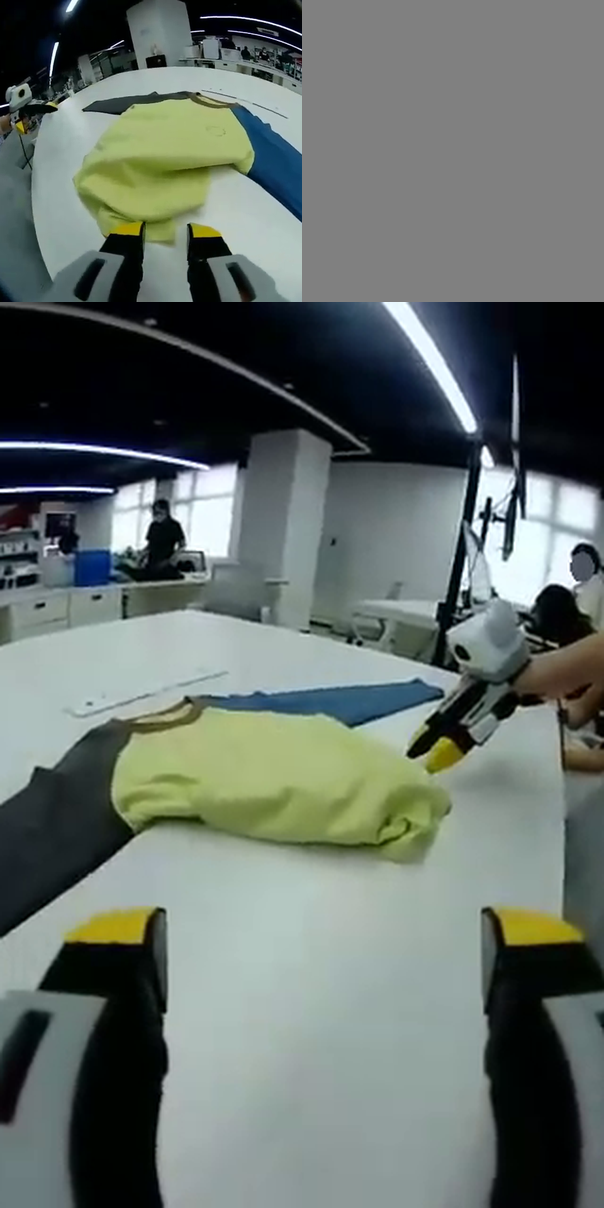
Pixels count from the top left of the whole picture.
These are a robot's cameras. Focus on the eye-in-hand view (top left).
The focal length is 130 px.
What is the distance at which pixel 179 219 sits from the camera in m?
0.12

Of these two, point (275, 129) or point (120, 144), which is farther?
point (275, 129)

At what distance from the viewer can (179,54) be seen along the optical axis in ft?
7.14

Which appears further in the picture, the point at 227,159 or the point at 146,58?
the point at 146,58

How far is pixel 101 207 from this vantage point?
12.6 cm

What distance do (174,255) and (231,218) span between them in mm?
68

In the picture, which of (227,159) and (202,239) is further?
(227,159)

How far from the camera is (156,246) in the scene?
0.10 m

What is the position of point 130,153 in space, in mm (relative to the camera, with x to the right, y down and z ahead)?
(-21, 3, 134)

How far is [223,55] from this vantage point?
1.49 metres

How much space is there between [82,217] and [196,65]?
3017mm

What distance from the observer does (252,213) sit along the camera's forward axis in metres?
0.10

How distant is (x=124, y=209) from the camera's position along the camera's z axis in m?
0.12

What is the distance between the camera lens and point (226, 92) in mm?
358

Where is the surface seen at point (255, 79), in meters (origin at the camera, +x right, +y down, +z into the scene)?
(0.608, -0.453, 0.525)

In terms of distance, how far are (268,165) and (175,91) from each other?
379 mm

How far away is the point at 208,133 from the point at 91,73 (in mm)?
6408
